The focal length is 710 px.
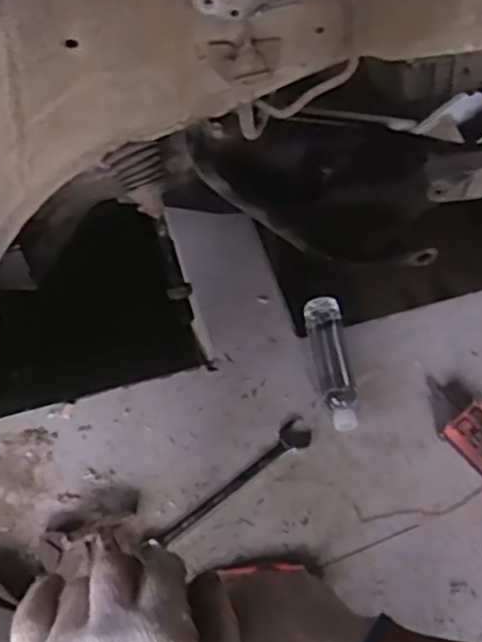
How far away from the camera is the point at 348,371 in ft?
3.505

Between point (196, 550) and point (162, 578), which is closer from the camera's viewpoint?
point (162, 578)

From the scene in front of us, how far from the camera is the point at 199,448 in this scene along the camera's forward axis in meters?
1.041

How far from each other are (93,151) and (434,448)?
2.107 ft

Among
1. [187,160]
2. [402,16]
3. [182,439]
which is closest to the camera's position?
[402,16]

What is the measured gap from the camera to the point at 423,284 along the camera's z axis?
176.6 centimetres

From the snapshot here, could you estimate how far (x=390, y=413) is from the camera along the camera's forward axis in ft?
3.472

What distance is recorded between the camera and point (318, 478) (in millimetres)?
1004

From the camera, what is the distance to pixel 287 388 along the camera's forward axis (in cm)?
109.4

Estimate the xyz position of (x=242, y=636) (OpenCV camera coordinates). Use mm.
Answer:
(1, 182, 397)

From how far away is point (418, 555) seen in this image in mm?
938

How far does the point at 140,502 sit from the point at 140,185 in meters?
0.464

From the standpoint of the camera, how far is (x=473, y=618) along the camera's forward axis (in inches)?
35.52

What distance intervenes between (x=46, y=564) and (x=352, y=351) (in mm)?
531

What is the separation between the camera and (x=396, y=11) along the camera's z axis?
567 mm

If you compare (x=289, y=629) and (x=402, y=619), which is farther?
(x=402, y=619)

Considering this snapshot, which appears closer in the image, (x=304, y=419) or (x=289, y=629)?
(x=289, y=629)

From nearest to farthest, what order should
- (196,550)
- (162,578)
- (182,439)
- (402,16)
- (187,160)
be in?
(162,578) → (402,16) → (187,160) → (196,550) → (182,439)

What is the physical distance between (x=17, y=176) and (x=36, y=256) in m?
0.193

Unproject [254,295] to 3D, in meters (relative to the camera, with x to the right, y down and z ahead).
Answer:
(0.022, -0.038, 1.170)

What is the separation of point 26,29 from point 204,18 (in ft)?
0.423

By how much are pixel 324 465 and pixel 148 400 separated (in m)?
0.284

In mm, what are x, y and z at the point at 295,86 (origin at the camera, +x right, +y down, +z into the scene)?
(49, -205, 654)
